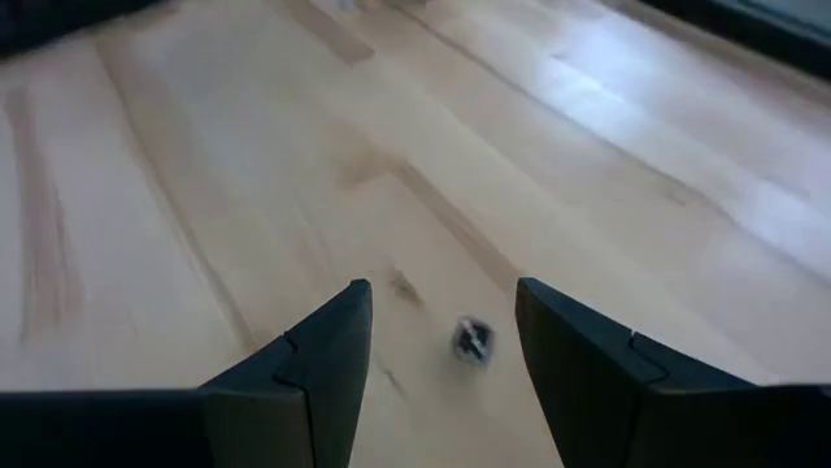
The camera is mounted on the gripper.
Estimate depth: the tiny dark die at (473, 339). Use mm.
176

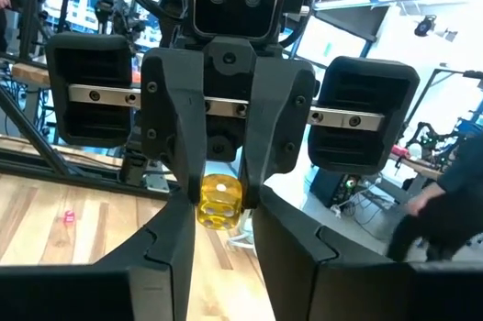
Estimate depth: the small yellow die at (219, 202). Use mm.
91

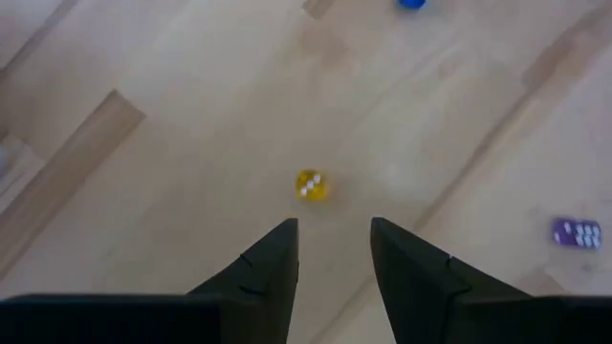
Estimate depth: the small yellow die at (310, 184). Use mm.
152

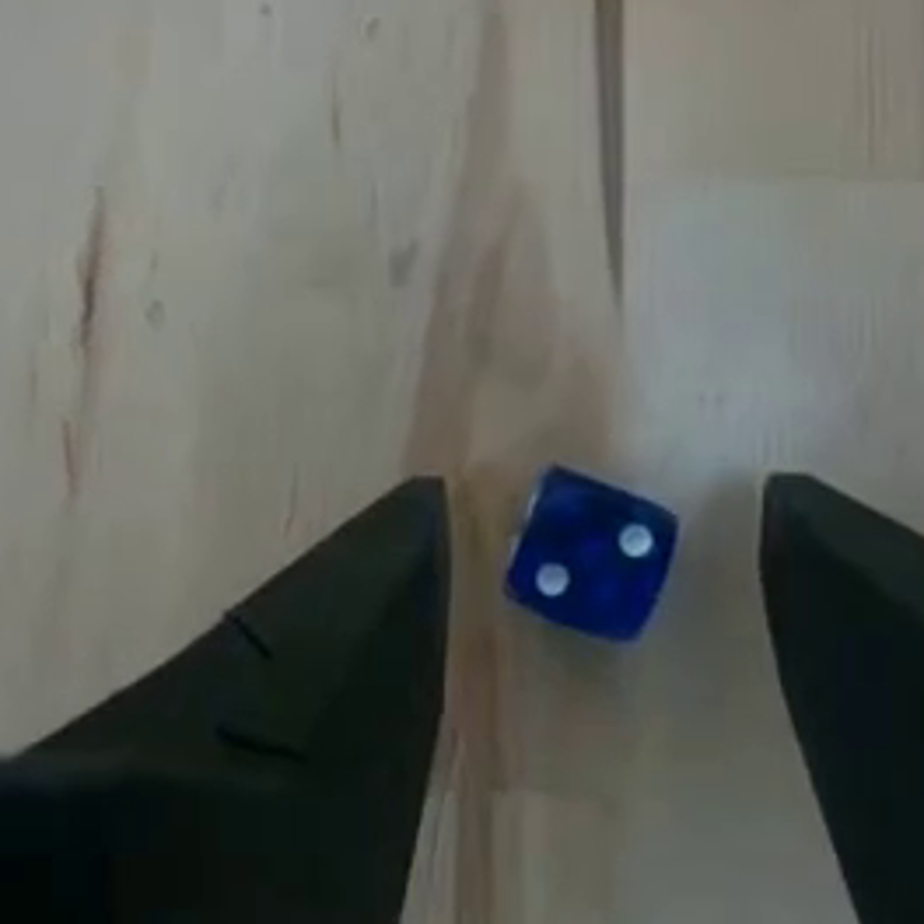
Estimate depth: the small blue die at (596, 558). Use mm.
112

